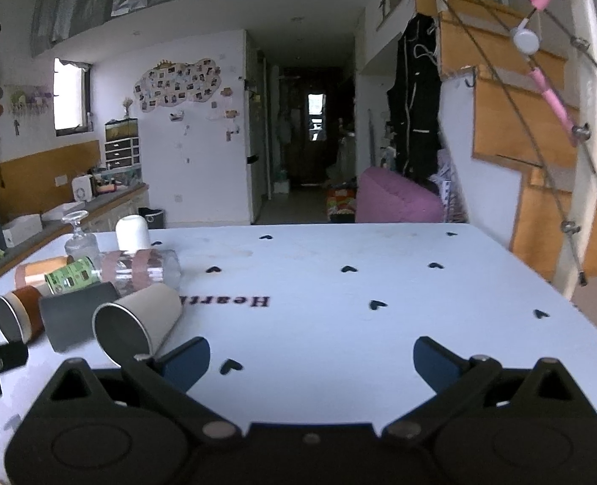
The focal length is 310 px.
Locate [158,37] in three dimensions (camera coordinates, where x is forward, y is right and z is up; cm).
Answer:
(219.0, -127.4, 185.5)

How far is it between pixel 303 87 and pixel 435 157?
3.64 m

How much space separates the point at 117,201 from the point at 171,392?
8.731ft

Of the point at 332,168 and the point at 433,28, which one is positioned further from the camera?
the point at 332,168

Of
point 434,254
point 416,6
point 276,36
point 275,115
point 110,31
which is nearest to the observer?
point 434,254

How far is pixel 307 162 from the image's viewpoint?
14.314 feet

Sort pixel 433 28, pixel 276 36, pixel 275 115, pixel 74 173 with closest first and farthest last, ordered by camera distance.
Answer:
pixel 433 28, pixel 74 173, pixel 276 36, pixel 275 115

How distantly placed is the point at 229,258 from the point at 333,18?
250.0 cm

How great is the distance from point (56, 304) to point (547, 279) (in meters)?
0.86

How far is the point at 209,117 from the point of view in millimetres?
2614

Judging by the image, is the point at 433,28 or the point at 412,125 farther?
the point at 412,125

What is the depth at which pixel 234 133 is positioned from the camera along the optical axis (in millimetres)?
2664

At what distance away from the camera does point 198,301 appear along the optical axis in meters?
0.42

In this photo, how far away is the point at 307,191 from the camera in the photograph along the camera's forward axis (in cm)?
423.4

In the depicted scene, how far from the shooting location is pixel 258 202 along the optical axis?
329.9cm

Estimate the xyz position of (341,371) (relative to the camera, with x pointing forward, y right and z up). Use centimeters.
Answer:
(28.9, 4.1, -12.6)

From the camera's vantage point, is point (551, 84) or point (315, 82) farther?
point (315, 82)

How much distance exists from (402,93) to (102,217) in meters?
2.19

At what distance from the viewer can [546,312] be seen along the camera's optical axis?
34.1 cm

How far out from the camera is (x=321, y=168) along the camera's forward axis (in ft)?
14.47

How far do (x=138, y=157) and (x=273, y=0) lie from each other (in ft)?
6.12

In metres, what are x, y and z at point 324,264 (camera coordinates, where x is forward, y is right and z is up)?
(0.523, 0.044, -0.036)

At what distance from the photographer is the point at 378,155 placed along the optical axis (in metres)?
2.46
